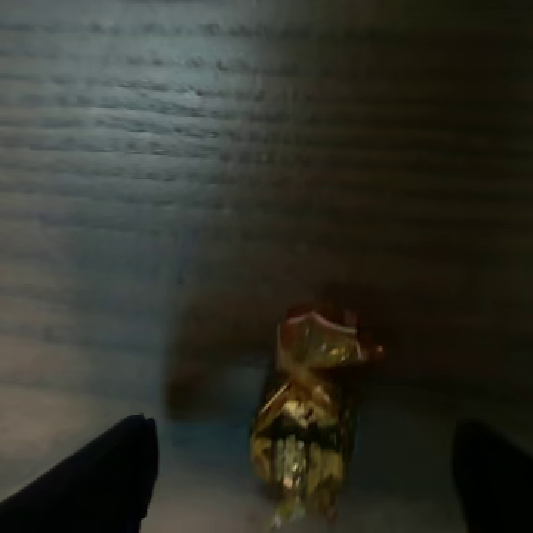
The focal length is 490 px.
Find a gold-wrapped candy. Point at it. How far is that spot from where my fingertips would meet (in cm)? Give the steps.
Where the fingertips would meet: at (312, 420), depth ≈ 9.9 cm
Gold-wrapped candy: at (305, 422), depth ≈ 9.1 cm
Ahead = object depth − fingertip depth = 9.1 − 9.9 = -0.8 cm
Right of the fingertips ≈ -0.1 cm
Down from the fingertips ≈ -0.2 cm
Straight-line distance = √(ahead² + right² + down²) = √((-0.8)² + (-0.1)² + (-0.2)²) = 0.8 cm
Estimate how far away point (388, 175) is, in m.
0.087
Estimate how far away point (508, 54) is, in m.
0.080
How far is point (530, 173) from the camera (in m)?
0.086
